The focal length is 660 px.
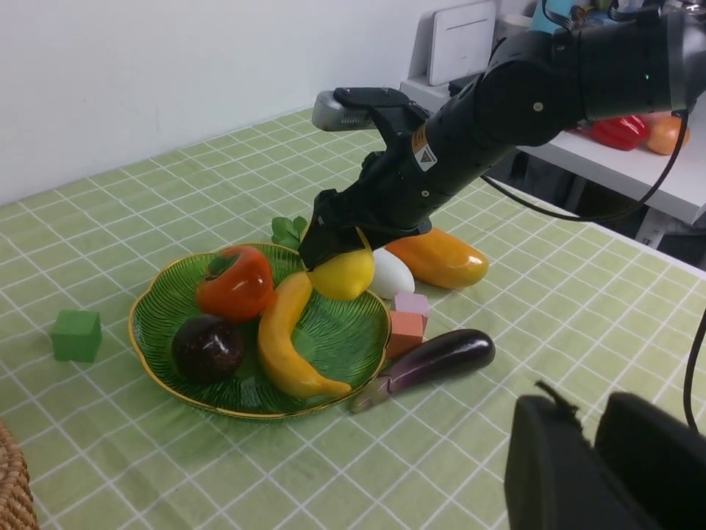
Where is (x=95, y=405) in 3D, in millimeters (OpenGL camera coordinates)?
(-224, -123, -572)

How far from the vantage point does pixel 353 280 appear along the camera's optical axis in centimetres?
57.4

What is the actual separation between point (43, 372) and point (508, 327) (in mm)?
481

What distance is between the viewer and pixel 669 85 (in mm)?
398

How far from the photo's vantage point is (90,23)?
0.761 m

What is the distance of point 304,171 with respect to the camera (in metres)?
0.981

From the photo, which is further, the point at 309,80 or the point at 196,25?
the point at 309,80

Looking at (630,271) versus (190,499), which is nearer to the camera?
(190,499)

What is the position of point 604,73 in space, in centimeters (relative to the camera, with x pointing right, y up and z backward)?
(15.0, 11.4, -40.7)

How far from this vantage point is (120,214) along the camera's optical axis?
820 millimetres

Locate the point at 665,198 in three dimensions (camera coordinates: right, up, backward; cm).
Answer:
(48.3, 10.3, -106.0)

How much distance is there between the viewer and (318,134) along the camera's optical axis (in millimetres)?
1090

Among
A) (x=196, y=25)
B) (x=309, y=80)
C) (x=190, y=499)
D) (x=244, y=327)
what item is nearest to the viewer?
(x=190, y=499)

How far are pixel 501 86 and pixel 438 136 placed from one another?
0.192ft

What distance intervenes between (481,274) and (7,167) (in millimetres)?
571

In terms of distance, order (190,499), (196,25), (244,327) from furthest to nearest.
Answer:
(196,25) > (244,327) > (190,499)

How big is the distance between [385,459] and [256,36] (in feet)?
2.167

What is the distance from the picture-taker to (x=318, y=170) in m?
0.987

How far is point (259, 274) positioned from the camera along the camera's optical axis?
0.625m

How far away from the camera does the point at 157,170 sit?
3.017 ft

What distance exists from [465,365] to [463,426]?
0.058 meters

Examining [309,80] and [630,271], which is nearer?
[630,271]

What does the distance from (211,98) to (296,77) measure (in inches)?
7.05
